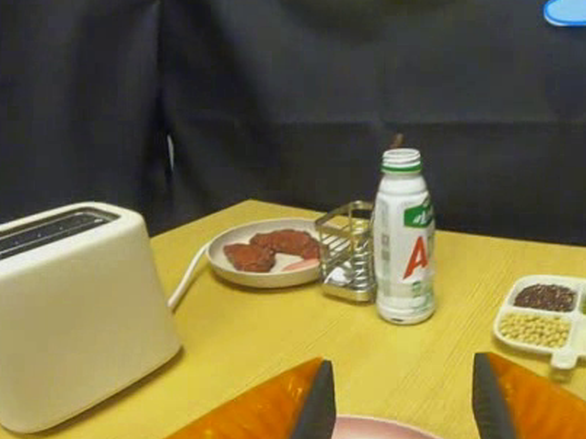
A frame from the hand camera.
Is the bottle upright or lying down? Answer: Upright
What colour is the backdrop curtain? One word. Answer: Black
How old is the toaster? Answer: Can't tell from the photo
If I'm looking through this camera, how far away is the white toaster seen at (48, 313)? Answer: approx. 31 centimeters
